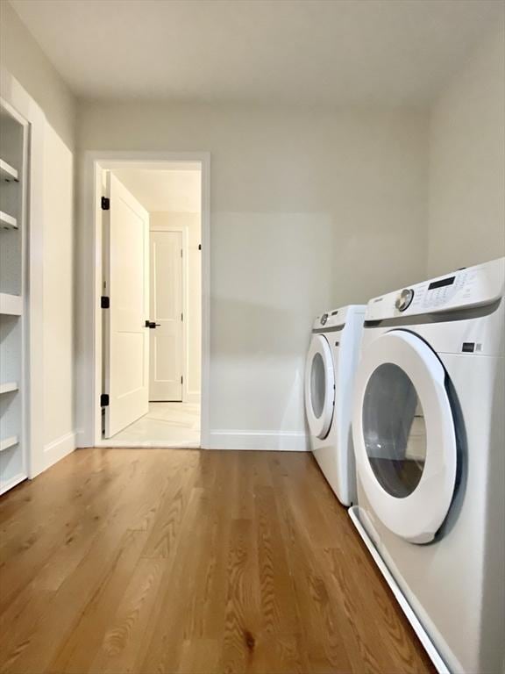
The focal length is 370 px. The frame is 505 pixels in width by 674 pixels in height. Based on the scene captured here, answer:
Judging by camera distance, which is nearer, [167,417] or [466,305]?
[466,305]

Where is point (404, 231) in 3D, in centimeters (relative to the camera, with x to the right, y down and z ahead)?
(99, -69, 240)

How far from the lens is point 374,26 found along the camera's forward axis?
174 centimetres

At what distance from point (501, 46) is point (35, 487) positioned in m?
3.02

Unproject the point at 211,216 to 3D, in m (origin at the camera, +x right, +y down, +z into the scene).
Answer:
(-0.26, -0.78, 2.37)

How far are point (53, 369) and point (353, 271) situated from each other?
6.30ft

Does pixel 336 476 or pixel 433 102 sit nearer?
pixel 336 476

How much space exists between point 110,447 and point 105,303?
3.13 feet

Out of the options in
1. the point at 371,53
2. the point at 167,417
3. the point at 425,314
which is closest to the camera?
the point at 425,314

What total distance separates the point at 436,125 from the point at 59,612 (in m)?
2.96

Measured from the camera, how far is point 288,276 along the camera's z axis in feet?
7.85

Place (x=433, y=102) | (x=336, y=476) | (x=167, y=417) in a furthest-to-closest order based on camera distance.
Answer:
1. (x=167, y=417)
2. (x=433, y=102)
3. (x=336, y=476)

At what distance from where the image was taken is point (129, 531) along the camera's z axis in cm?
136

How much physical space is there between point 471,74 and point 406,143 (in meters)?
0.50

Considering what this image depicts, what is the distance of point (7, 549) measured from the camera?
1240 millimetres

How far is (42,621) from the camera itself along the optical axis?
931 mm

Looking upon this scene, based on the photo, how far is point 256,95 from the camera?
2248mm

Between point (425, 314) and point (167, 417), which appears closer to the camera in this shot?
point (425, 314)

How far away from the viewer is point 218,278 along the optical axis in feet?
7.81

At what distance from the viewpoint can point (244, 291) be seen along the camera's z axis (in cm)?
239

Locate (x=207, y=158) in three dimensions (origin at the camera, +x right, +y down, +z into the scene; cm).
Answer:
(-29, -114, 235)

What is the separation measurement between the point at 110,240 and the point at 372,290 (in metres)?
1.79

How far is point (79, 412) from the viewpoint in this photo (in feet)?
7.75
